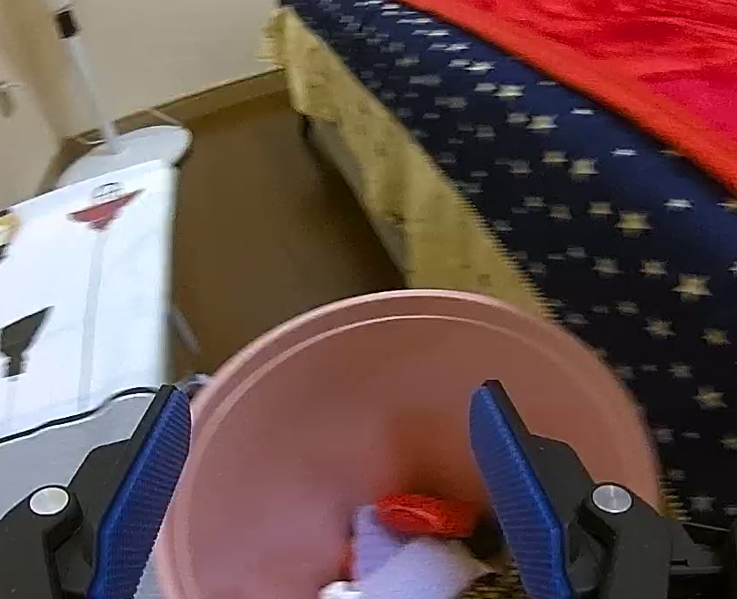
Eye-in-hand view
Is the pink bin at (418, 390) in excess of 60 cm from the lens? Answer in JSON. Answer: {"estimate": false}
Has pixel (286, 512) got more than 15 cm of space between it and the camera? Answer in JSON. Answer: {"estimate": true}
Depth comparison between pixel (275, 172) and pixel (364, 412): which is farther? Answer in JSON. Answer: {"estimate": "pixel (275, 172)"}
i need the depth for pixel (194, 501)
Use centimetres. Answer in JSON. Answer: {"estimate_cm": 26.5}
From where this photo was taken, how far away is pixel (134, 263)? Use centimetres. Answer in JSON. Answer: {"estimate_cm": 39.0}
